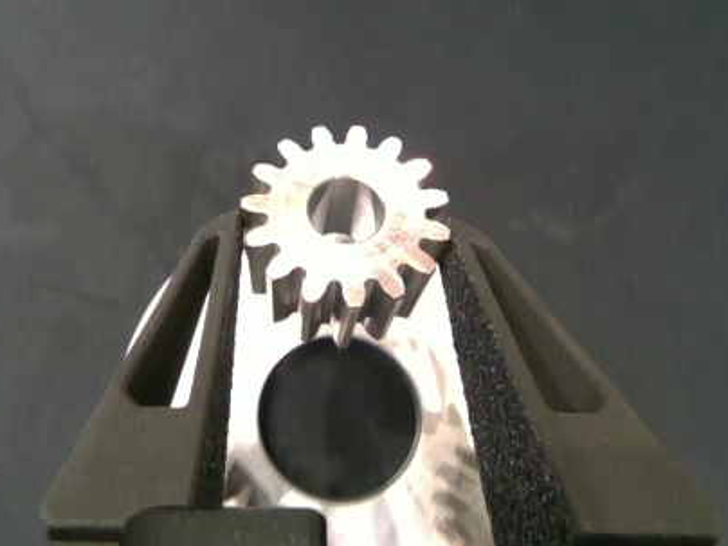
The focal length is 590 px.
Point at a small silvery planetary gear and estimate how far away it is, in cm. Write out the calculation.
Location: (341, 271)
Edge pixels: (244, 240), (447, 230)
Size in pixels = √((447 - 244)² + (240 - 230)²) = 203 px
True size ≈ 3.8 cm
Distance from the camera = focal length × true size / size in pixels = 590 × 3.8 / 203 = 11.0 cm
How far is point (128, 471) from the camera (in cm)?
6.9
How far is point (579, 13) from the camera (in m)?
0.223
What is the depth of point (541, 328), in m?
0.094
